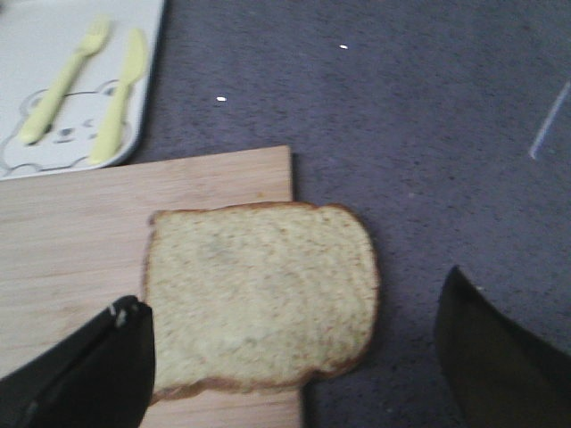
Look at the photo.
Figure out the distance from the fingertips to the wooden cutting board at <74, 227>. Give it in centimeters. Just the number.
25.5

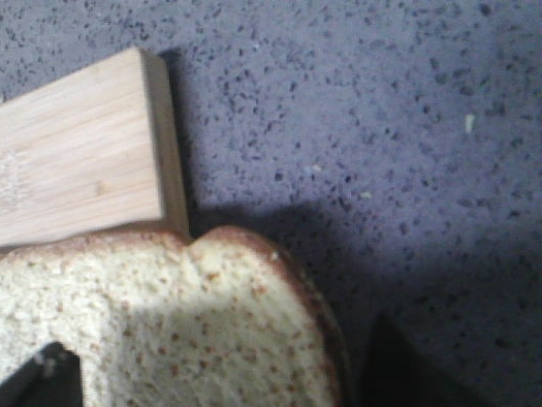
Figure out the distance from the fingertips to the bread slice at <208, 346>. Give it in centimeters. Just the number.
1.2

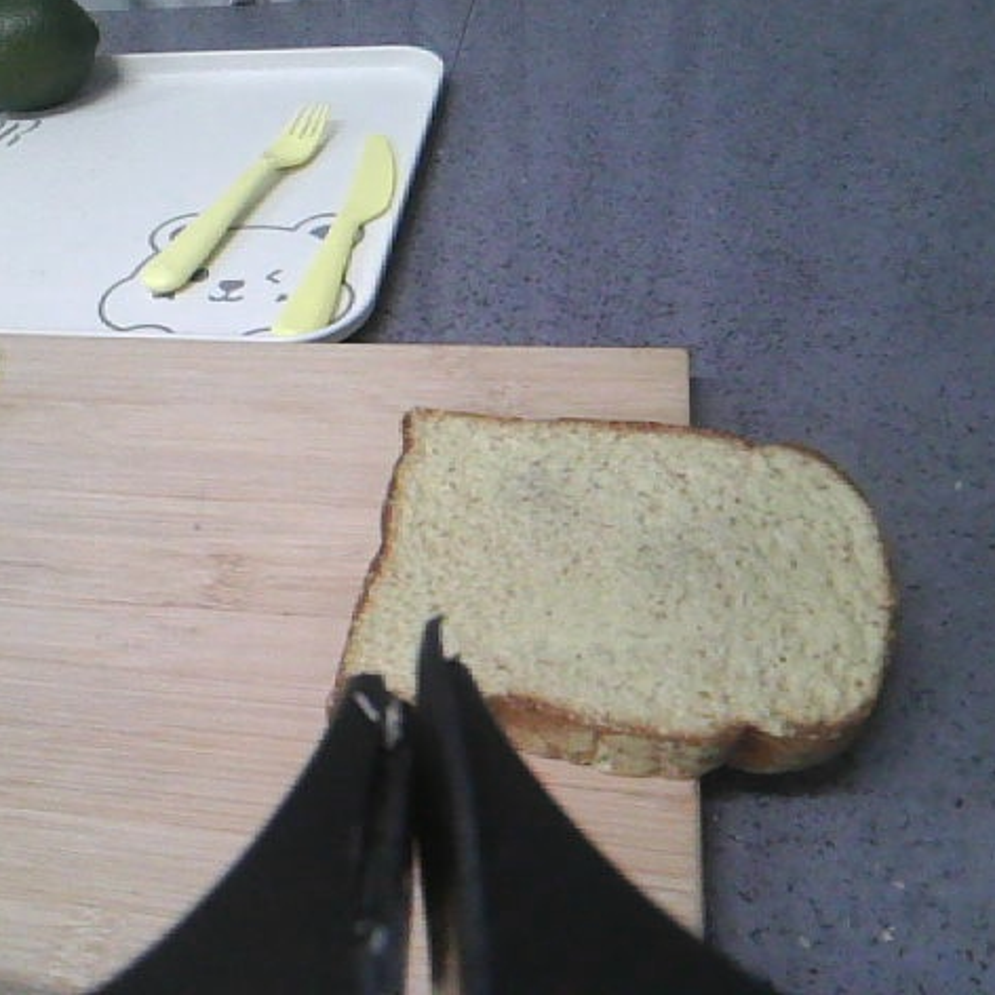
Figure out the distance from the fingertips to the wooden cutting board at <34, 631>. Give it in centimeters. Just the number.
23.3

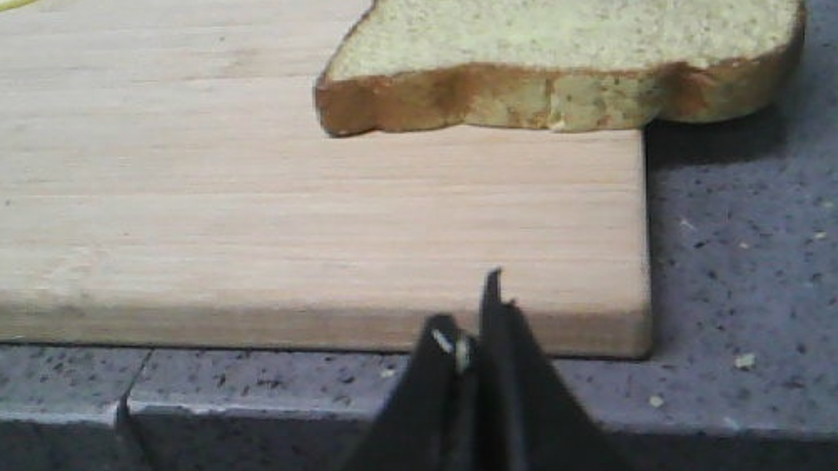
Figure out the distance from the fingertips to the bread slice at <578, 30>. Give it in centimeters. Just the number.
15.4

